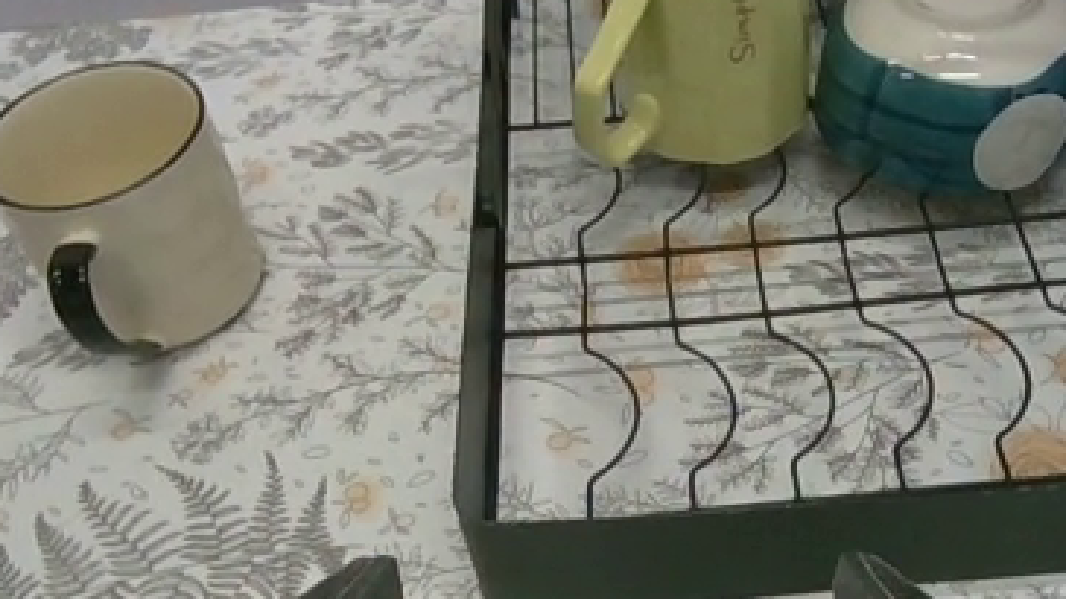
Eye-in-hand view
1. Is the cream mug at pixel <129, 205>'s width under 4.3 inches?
Yes
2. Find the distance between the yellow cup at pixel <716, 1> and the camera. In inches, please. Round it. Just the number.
17
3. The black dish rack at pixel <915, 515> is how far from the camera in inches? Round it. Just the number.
13
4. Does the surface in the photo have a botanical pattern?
Yes, it does.
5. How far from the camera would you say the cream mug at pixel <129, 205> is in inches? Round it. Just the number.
16
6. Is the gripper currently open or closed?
The gripper is open, as its two tips are spread well apart.
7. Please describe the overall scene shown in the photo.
A dark-framed wire rack rests on a white surface printed with grey foliage and orange flowers. A yellow-green mug and a rounded teal and white ceramic piece sit in the rack, while a cream mug with a black rim and handle stands to its left. Two dark gripper tips are visible along the bottom edge.
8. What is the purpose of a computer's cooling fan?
A cooling fan moves air through the computer to prevent its components from overheating.
